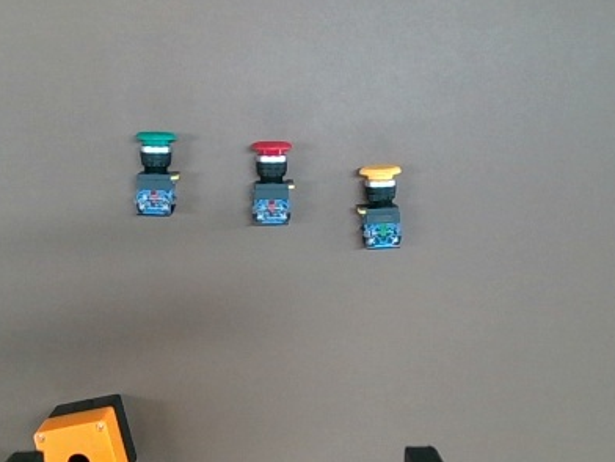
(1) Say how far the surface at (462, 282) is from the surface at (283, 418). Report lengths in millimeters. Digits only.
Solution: 232
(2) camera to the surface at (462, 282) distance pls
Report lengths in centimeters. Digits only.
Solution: 62.3
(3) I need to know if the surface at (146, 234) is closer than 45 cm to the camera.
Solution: no
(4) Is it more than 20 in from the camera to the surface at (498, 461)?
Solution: yes
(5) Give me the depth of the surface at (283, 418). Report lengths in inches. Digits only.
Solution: 25.0
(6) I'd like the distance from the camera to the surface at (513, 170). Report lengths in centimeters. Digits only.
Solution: 60.7
